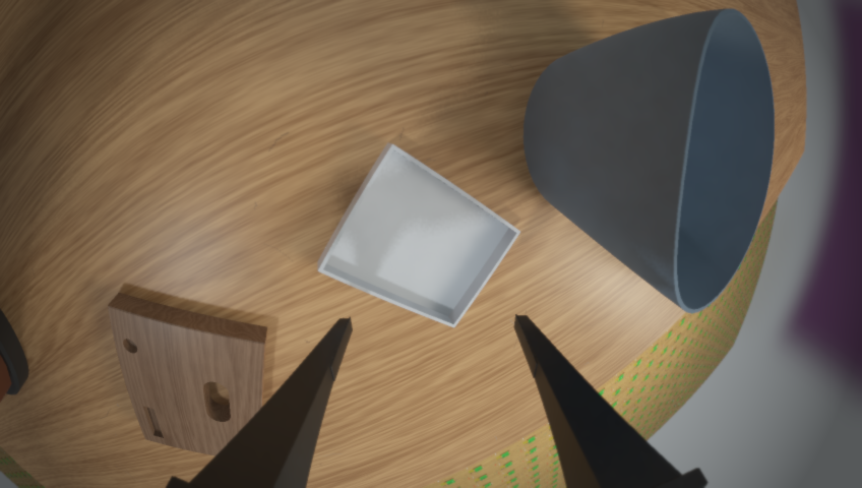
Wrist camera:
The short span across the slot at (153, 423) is 8 millimetres.
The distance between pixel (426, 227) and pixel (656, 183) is 102 millimetres.
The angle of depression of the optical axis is 61°.
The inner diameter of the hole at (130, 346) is 9 millimetres.
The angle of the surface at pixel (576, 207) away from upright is 9°.
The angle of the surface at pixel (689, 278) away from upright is 6°.
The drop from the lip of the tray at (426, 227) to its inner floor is 8 millimetres.
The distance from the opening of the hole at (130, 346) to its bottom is 4 millimetres.
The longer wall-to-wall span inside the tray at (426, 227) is 76 millimetres.
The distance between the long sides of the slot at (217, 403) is 15 millimetres.
